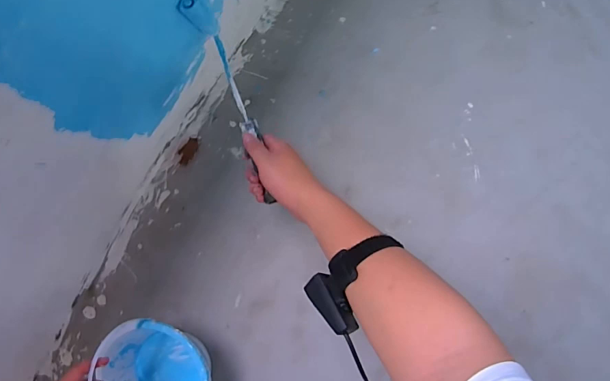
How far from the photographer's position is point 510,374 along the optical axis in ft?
0.820

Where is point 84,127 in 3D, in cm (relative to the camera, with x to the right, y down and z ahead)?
(-27.1, -8.2, 47.1)

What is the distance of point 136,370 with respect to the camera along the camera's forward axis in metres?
0.609

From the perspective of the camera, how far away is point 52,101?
0.397 meters

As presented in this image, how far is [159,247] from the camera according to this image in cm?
69.6

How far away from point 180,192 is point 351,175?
29.2 centimetres

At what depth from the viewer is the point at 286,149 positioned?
52.7cm

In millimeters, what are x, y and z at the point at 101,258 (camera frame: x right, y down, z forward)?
(-358, 122, 680)

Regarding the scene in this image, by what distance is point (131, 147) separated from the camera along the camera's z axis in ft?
1.973

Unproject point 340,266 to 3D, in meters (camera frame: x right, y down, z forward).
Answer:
(0.036, 0.072, 0.402)

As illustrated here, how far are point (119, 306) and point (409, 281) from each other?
555 millimetres

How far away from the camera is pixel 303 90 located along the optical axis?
2.369 ft

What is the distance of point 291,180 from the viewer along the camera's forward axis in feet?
1.584

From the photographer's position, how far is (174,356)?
2.016 feet

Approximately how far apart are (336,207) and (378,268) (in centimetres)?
10.1

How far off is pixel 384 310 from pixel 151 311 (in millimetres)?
483
